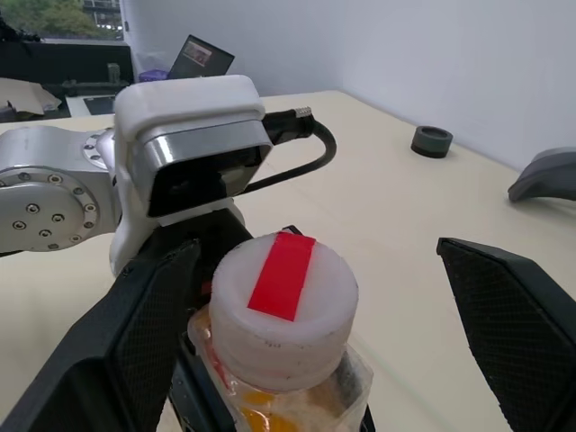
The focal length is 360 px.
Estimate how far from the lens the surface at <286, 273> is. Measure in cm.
9.2 cm
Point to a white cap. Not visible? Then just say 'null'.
<283, 307>
